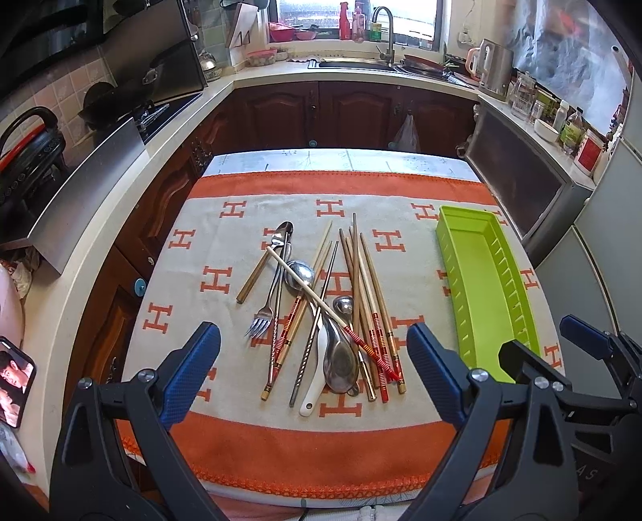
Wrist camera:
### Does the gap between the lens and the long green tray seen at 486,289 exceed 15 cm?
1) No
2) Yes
2

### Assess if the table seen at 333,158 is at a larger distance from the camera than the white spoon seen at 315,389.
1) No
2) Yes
2

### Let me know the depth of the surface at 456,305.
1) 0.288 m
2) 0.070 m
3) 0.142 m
1

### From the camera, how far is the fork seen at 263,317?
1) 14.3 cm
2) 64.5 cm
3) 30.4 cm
3

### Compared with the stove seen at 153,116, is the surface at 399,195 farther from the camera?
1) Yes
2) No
2

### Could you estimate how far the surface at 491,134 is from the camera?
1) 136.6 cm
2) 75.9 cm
2

